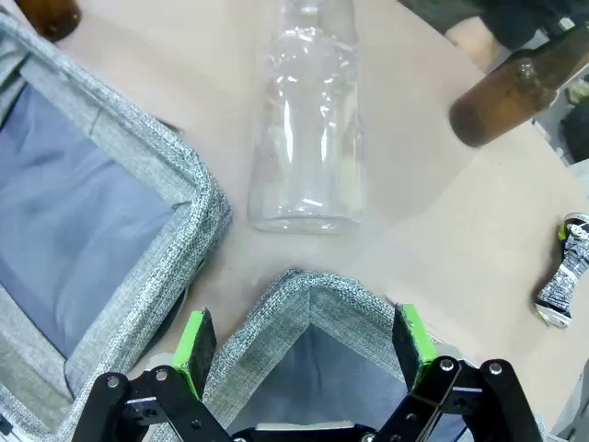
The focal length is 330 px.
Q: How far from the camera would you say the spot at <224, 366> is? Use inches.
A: approx. 6.4 inches
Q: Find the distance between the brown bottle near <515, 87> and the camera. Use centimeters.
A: approx. 21.3 centimeters
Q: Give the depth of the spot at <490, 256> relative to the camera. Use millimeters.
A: approx. 294 millimeters
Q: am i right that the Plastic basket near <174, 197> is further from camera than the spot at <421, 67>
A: nope
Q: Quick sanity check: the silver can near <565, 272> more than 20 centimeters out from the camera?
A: yep
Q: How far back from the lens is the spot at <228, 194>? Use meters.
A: approx. 0.263 meters
